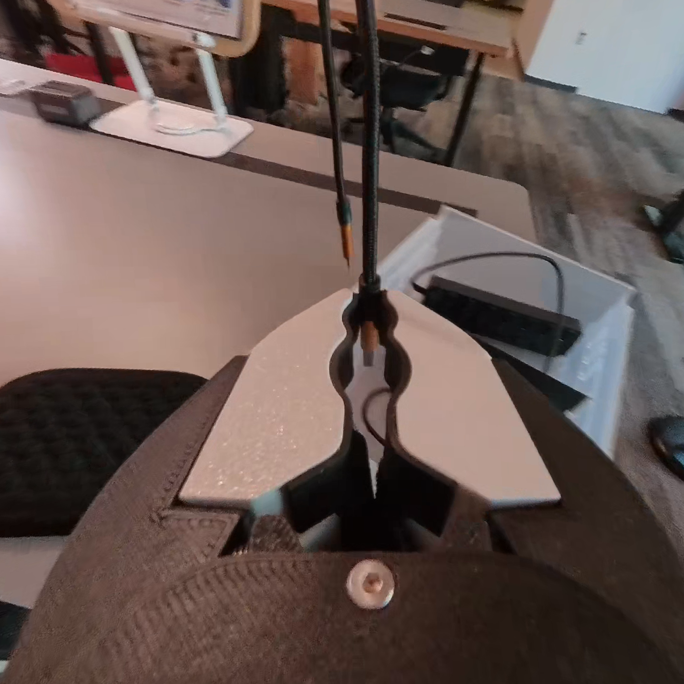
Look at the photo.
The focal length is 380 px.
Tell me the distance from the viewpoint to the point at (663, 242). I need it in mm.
~1957 mm
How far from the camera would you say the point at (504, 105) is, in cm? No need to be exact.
~322 cm
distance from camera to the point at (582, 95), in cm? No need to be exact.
~369 cm
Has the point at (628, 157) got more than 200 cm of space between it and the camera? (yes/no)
yes
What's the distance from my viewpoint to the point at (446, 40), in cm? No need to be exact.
~137 cm
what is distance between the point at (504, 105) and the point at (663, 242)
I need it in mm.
~2057 mm
